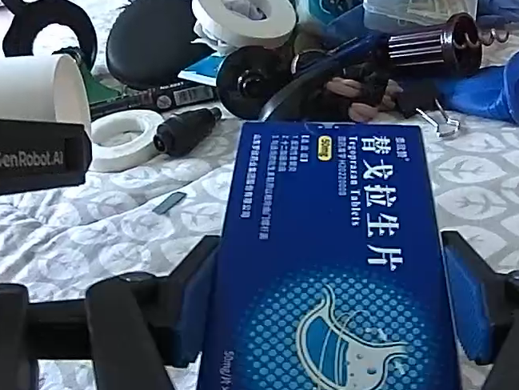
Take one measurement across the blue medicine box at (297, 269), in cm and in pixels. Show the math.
Physical size: about 4.0 cm
Opposite edges: (217, 268), (444, 273)
Size in pixels = sqrt((444 - 217)^2 + (273 - 268)^2) = 227 px
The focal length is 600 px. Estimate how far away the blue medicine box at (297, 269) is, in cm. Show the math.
Depth = focal length * physical size / size in pixels = 600 * 4.0 / 227 = 10.6 cm
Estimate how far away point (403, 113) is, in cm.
25.4
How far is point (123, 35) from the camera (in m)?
0.310
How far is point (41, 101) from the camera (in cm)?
17.1
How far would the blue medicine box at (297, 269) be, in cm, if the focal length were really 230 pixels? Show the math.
Depth = focal length * physical size / size in pixels = 230 * 4.0 / 227 = 4.1 cm
